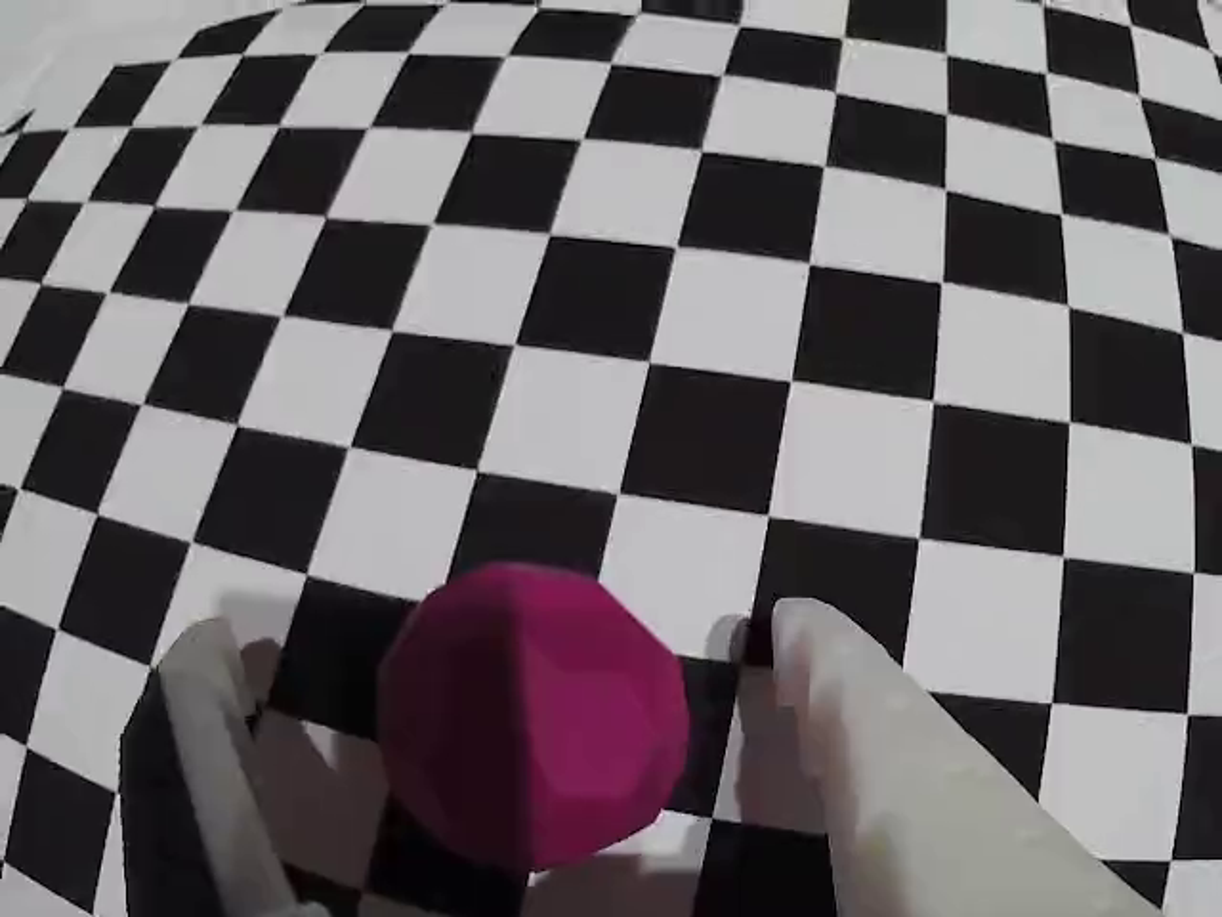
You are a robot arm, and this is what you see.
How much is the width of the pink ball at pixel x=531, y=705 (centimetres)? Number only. 3.2
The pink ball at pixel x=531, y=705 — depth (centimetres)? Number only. 9.6
